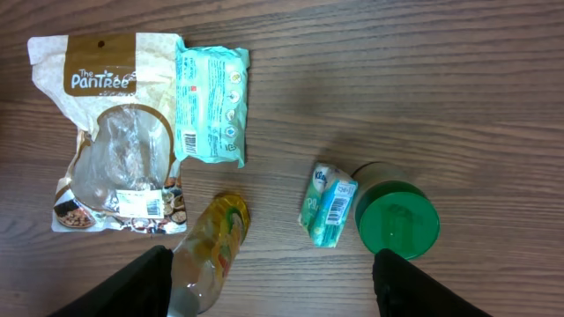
breadth of the green packet at (210, 66):
70mm
approx. length of the green packet at (210, 66):
122mm
the barcode at (339, 202)–the green-lidded jar at (397, 217) distance:
56mm
the barcode at (339, 202) or the green-lidded jar at (397, 217) farther away:
the barcode
